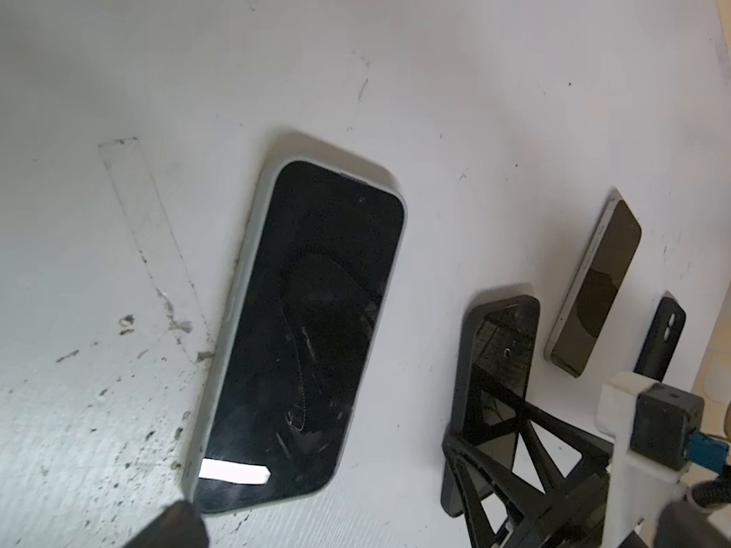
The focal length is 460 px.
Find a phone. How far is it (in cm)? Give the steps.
Pixel: (615, 241)
Endpoints: (560, 367), (629, 208)
Size in pixels = √((629 - 560)² + (367 - 208)²) = 173 px
True size ≈ 14.5 cm
Depth = focal length · true size / size in pixels = 460 · 14.5 / 173 = 38.6 cm
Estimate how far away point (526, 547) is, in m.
0.248
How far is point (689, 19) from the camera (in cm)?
43.4
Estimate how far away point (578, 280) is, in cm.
38.8
